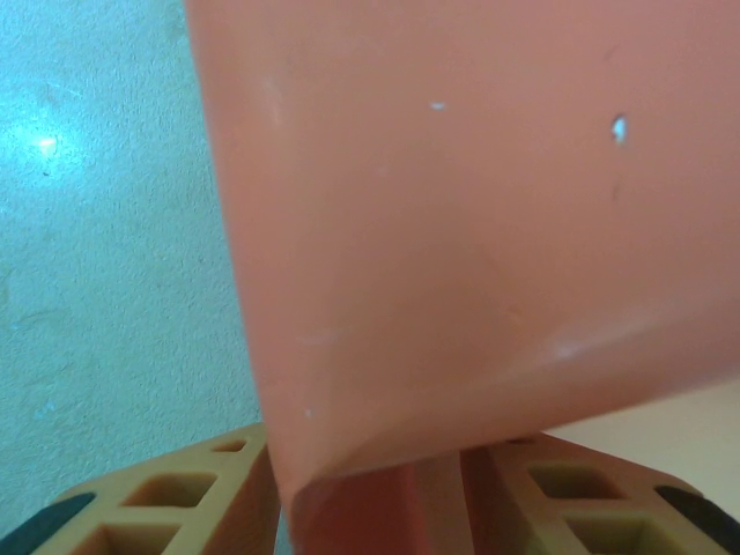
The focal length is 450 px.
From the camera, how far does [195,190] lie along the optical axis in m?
0.123

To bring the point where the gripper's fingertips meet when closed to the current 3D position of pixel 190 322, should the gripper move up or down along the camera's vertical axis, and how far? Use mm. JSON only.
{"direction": "up", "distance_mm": 22}

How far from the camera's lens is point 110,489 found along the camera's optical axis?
0.066 m

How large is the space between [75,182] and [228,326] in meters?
0.063

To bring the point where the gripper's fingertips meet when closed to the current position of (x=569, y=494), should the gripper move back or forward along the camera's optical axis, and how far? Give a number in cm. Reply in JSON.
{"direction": "back", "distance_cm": 2.1}

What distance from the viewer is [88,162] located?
0.128 meters

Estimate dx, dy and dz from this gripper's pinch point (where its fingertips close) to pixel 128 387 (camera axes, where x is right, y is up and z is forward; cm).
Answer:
(-6.1, 0.5, 2.0)

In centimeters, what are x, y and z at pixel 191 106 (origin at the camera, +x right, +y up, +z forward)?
(-5.0, 4.8, 12.9)

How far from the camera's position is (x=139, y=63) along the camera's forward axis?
133 millimetres

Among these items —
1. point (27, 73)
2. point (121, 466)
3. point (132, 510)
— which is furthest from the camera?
point (27, 73)

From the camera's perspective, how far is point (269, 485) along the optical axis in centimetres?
8.4

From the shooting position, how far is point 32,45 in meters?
0.138

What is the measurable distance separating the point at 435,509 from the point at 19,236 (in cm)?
13.2

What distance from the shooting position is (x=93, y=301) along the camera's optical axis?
11.9 centimetres

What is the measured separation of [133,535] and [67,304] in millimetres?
82

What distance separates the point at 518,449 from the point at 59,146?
0.143 metres

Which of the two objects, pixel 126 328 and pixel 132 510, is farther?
pixel 126 328

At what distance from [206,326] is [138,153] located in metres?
0.055

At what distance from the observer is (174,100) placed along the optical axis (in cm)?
13.0

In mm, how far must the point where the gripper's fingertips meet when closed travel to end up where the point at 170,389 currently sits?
53

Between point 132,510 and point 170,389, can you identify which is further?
point 170,389

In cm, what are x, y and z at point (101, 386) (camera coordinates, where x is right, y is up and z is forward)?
(-6.7, -2.9, 11.4)

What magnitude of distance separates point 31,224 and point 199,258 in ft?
0.167

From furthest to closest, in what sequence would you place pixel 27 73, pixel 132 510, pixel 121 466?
pixel 27 73, pixel 121 466, pixel 132 510

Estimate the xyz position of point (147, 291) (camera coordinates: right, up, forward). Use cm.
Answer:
(-5.8, -0.5, 11.8)

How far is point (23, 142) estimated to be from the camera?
0.131 metres

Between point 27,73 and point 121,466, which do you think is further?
point 27,73
